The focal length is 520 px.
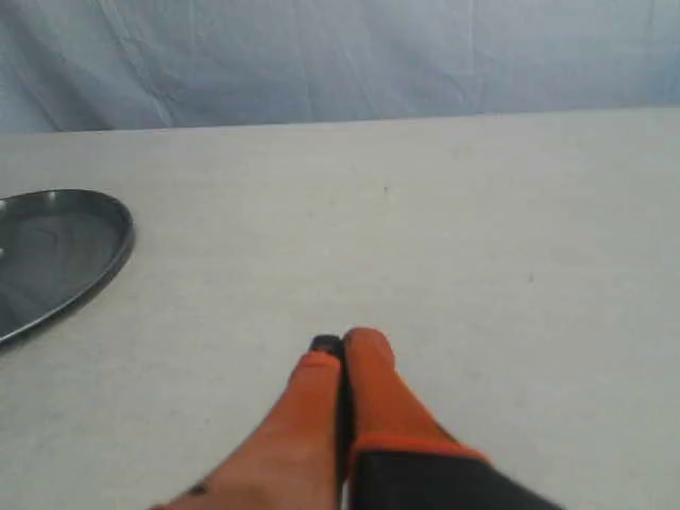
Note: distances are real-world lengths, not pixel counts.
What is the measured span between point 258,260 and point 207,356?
111 mm

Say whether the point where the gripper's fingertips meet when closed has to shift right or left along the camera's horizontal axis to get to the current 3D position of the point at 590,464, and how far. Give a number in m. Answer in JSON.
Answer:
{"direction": "right", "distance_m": 0.134}

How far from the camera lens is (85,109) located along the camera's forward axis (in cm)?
85.8

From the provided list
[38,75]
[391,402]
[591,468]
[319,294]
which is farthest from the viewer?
[38,75]

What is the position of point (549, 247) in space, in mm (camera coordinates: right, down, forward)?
(178, 14, 444)

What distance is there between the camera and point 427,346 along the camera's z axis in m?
0.36

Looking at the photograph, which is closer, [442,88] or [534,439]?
[534,439]

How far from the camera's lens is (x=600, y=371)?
33.5cm

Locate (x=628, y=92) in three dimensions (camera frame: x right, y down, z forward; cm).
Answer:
(41.5, -19.8, 75.7)

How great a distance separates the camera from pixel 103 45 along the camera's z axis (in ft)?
2.58

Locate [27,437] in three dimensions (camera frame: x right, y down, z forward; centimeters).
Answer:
(-19.5, 12.9, 33.1)

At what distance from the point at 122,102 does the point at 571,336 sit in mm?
750

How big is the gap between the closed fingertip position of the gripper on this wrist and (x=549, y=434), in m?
0.23

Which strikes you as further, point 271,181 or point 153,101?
point 153,101

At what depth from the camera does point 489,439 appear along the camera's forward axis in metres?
0.30

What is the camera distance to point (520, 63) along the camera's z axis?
742mm

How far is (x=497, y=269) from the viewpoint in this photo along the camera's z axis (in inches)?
16.77

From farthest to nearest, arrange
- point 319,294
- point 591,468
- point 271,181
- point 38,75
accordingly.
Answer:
point 38,75 → point 271,181 → point 319,294 → point 591,468

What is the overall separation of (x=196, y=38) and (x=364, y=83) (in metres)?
0.25

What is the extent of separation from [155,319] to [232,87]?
49.3 centimetres

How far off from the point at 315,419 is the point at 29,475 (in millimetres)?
311

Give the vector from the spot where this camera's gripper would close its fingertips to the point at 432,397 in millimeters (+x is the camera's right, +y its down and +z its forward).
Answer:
(57, 70, 208)

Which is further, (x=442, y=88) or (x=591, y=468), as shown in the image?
(x=442, y=88)

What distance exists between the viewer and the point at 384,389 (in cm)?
9.0

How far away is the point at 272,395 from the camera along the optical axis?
0.34m

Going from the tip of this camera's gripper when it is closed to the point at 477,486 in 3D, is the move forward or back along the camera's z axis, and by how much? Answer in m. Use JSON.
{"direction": "back", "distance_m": 0.056}
